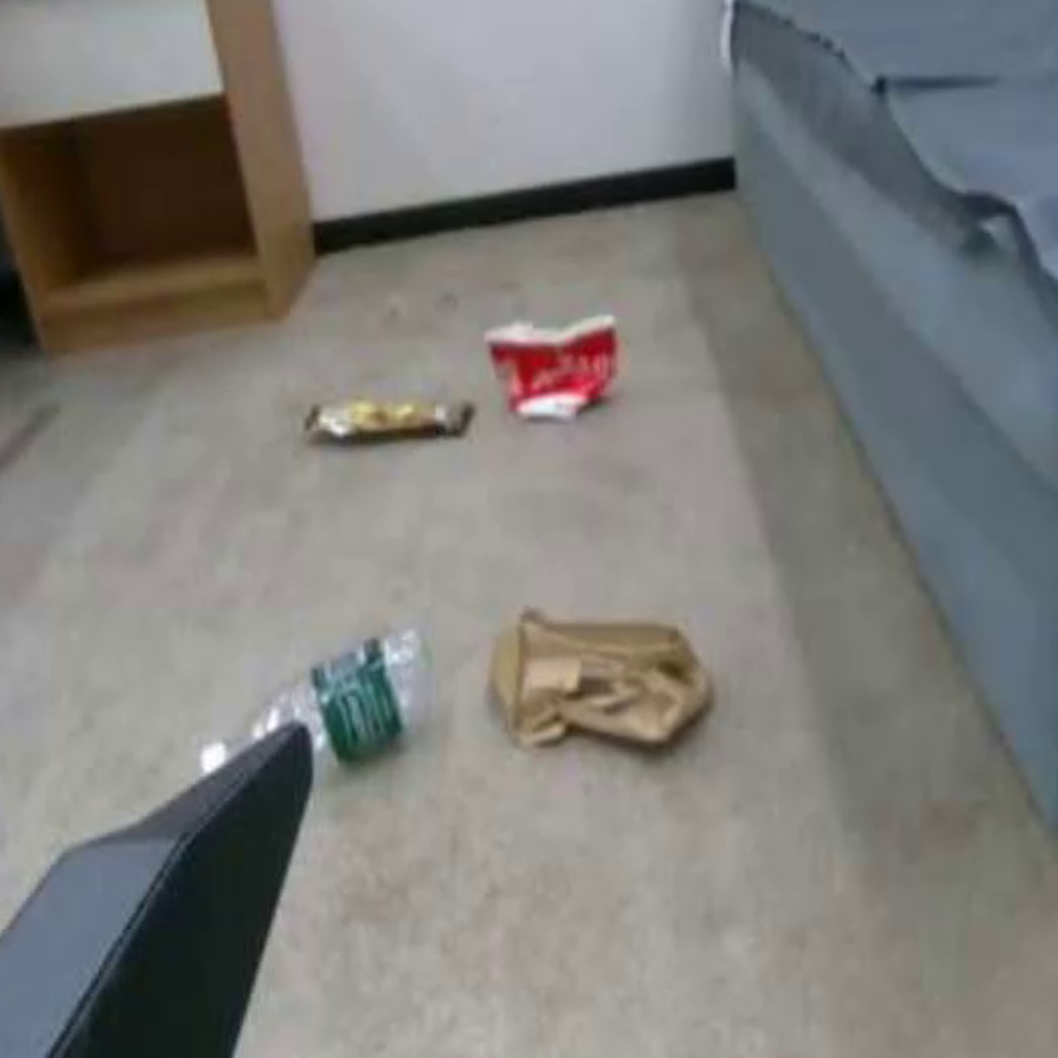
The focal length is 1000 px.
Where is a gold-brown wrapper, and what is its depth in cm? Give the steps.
Pixel: (338, 419)
Edges: (306, 422), (469, 422)
Apparent span = 469 - 306 = 163 px
Actual span ≈ 20.9 cm
Depth = focal length · actual span / apparent span = 1000 · 20.9 / 163 = 128.2 cm
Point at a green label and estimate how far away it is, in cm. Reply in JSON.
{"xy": [350, 686], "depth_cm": 74.0}
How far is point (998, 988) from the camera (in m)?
0.557
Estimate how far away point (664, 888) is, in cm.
64.3
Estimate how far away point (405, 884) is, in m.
0.672
